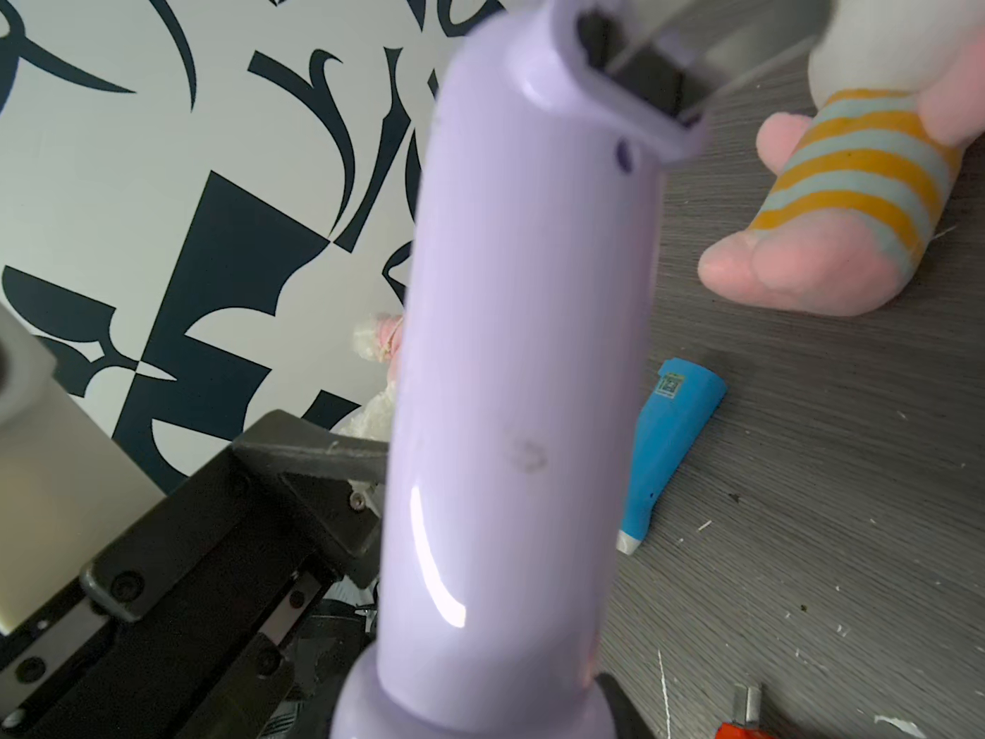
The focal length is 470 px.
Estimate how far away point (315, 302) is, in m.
0.586
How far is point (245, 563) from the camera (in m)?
0.159
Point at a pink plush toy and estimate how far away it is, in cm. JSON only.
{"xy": [924, 72], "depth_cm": 19.6}
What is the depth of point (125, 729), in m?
0.127
